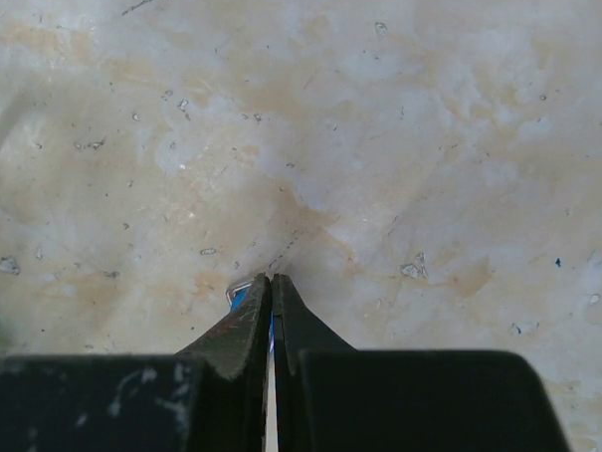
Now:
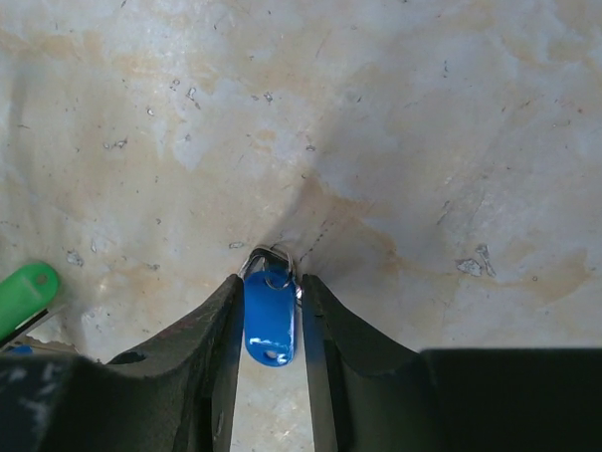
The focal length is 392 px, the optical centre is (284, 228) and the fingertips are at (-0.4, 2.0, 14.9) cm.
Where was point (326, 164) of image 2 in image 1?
[302, 180]
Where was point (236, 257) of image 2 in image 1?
[207, 263]
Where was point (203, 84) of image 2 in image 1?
[196, 98]
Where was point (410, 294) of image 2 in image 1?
[363, 294]
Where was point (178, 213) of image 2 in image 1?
[150, 218]
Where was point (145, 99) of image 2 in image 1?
[133, 104]
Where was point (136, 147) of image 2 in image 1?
[113, 150]
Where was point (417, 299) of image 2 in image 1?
[368, 299]
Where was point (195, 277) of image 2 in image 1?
[158, 284]
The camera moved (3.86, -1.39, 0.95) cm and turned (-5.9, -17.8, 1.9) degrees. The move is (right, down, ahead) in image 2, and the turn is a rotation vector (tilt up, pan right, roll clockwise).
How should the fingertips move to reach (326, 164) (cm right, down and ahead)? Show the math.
Match in image 1: (302, 180)
Lens distortion: small
Without the rotation = (302, 180) rotated by (5.9, 17.8, -1.9) degrees = (429, 131)
Parallax in x = 429 − 326 = 103 px
Pixels from centre = 429 − 284 = 145 px
Depth = (focal length × move right − pixels from centre × move ahead) / parallax = (392 × 3.86 − 145 × 0.95) / 103 = (1513.12 − 137.75) / 103 = 1375.37 / 103 = 13.4 cm
Right of the camera = (x − centre x) × depth / focal length = (326 − 284) × 13.4 / 392 = 1.4 cm
Down from the camera = (y − centre y) × depth / focal length = (164 − 228) × 13.4 / 392 = -2.2 cm
From the fingertips = (right, down, depth) − fingertips = (1.4, -2.2, 13.4) − (-0.4, 2.0, 14.9) = (1.8, -4.2, -1.5) cm
If I closed now, would that point be between the fingertips? no
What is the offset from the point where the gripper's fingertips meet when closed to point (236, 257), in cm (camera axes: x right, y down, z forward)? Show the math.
Match in image 1: (207, 263)
Lens distortion: small
Without the rotation = (207, 263) rotated by (5.9, 17.8, -1.9) degrees = (331, 223)
Parallax in x = 331 − 236 = 95 px
Pixels from centre = 331 − 284 = 47 px
Depth = (focal length × move right − pixels from centre × move ahead) / parallax = (392 × 3.86 − 47 × 0.95) / 95 = (1513.12 − 44.65) / 95 = 1468.47 / 95 = 15.5 cm
Right of the camera = (x − centre x) × depth / focal length = (236 − 284) × 15.5 / 392 = -1.9 cm
Down from the camera = (y − centre y) × depth / focal length = (257 − 228) × 15.5 / 392 = 1.1 cm
From the fingertips = (right, down, depth) − fingertips = (-1.9, 1.1, 15.5) − (-0.4, 2.0, 14.9) = (-1.5, -0.9, 0.6) cm
If I closed now, would that point be between the fingertips? maybe
